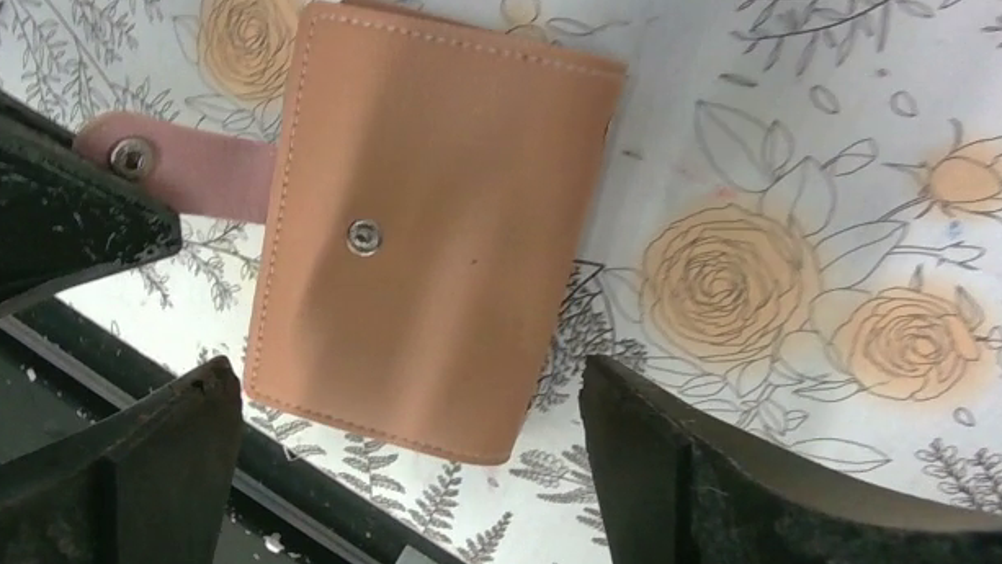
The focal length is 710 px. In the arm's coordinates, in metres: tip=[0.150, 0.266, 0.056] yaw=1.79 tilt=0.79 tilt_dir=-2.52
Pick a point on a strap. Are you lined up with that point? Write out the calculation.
Strap: at (206, 179)
Going straight down, the gripper lands at: (454, 342)
Offset right in the picture ≈ -0.057 m
Offset up in the picture ≈ 0.040 m
Picture right, in the arm's axes = (cos(yaw), sin(yaw)) = (cos(1.79), sin(1.79)) = (-0.217, 0.976)
Picture up, in the arm's axes = (-sin(yaw), cos(yaw)) = (-0.976, -0.217)
Move = offset right * picture right + offset up * picture up = -0.057 * (-0.217, 0.976) + 0.040 * (-0.976, -0.217) = (-0.027, -0.064) m
New position = tip + move = (0.150, 0.266) + (-0.027, -0.064) = (0.123, 0.202) m
Length of the move = sqrt((-0.027)^2 + (-0.064)^2) = 0.069 m
Lined up (within 0.02 m)? 0.069 >= 0.02, so no
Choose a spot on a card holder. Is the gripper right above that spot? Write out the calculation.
Card holder: at (448, 115)
Going straight down, the gripper lands at: (454, 342)
Offset right in the picture ≈ 0.001 m
Offset up in the picture ≈ 0.054 m
Picture right, in the arm's axes = (cos(yaw), sin(yaw)) = (cos(1.79), sin(1.79)) = (-0.217, 0.976)
Picture up, in the arm's axes = (-sin(yaw), cos(yaw)) = (-0.976, -0.217)
Move = offset right * picture right + offset up * picture up = 0.001 * (-0.217, 0.976) + 0.054 * (-0.976, -0.217) = (-0.053, -0.011) m
New position = tip + move = (0.150, 0.266) + (-0.053, -0.011) = (0.097, 0.255) m
Length of the move = sqrt((-0.053)^2 + (-0.011)^2) = 0.054 m
Lined up (within 0.02 m)? 0.054 >= 0.02, so no
